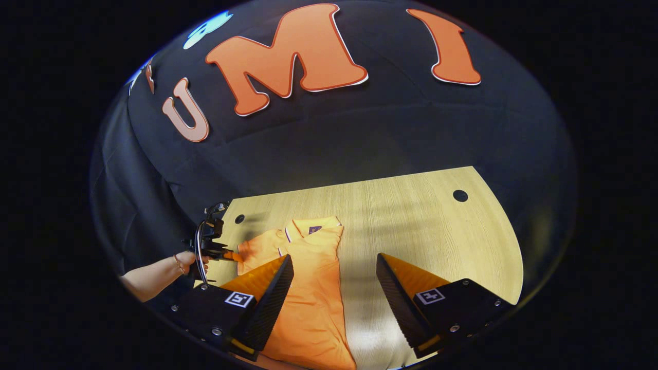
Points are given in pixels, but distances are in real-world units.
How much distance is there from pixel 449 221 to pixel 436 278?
0.353 m

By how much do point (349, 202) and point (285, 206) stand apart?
24.4cm

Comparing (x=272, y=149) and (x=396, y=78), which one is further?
(x=272, y=149)

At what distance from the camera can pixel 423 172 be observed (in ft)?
1.664

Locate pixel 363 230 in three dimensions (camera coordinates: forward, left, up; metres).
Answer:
(0.425, -0.089, -0.125)

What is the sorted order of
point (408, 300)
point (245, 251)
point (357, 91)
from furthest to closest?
point (245, 251) → point (357, 91) → point (408, 300)

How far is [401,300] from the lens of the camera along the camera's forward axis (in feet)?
0.237

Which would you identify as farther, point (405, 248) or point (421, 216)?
point (421, 216)

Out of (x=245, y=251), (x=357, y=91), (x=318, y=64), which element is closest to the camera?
(x=318, y=64)

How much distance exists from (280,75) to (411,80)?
296mm

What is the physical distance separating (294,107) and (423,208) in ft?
1.502

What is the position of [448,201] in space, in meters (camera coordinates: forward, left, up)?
(0.388, -0.340, -0.040)

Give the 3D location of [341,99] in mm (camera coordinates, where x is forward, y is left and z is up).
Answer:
(332, -27, 237)

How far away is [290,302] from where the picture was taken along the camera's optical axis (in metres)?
0.292

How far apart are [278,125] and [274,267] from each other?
411 mm

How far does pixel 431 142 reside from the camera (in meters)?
0.394

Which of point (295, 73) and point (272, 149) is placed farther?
point (272, 149)

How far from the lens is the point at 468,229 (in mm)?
299

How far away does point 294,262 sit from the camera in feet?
1.257

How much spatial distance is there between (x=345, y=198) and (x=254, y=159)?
350 millimetres

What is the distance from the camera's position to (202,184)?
2.135ft

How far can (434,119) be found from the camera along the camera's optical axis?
330mm

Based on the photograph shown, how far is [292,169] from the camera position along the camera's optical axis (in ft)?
1.841
